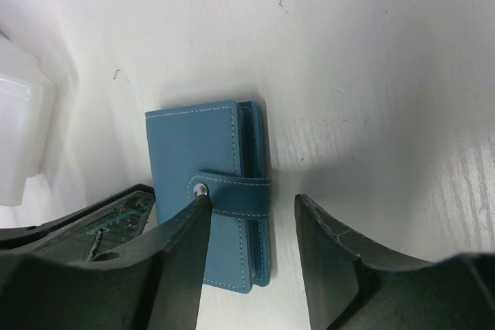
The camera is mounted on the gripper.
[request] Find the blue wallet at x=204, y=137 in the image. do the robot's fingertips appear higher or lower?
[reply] lower
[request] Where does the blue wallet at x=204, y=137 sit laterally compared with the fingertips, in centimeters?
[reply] left: 2.6 centimeters
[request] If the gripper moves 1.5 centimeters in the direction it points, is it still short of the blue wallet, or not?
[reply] yes
